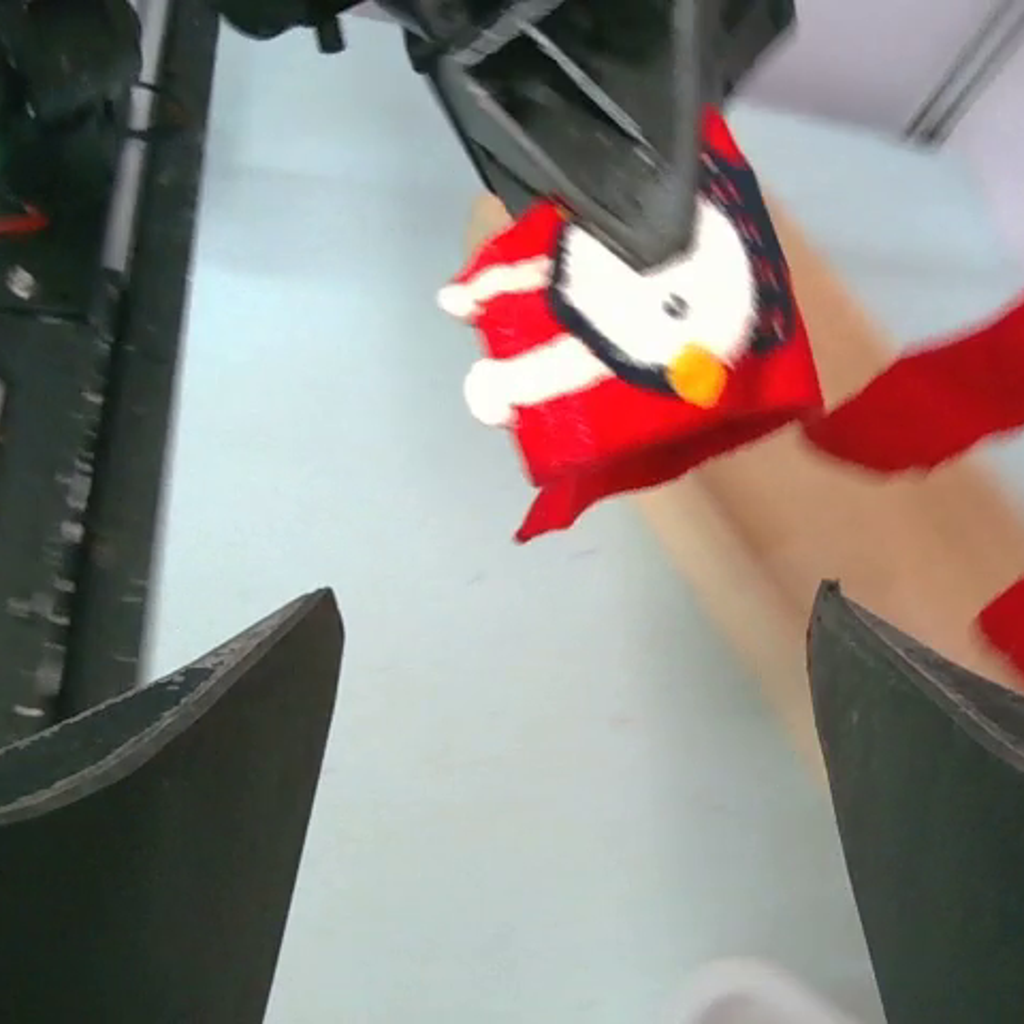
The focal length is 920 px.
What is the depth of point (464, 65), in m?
0.22
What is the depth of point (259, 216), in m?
0.61
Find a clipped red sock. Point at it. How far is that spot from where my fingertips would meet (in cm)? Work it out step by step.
Where the fingertips would meet: at (571, 616), depth ≈ 14.9 cm
Clipped red sock: at (645, 368), depth ≈ 19.0 cm
Forward = object depth - fingertip depth = 19.0 - 14.9 = 4.1 cm
Right of the fingertips ≈ 1.5 cm
Down from the fingertips ≈ -4.7 cm
Total distance = √(forward² + right² + down²) = √(4.1² + 1.5² + (-4.7)²) = 6.4 cm
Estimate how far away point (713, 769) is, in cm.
52.1
